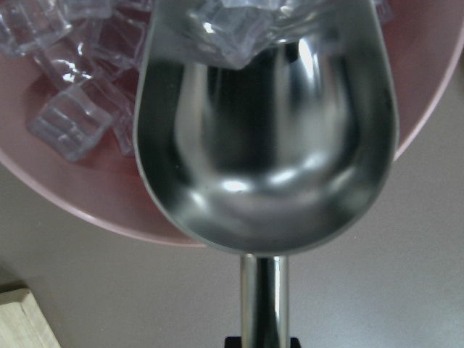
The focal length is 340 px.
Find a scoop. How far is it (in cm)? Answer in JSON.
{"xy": [263, 157], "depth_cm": 13.8}
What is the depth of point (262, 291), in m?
0.109
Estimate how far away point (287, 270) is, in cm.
11.6
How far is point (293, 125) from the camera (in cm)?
13.9
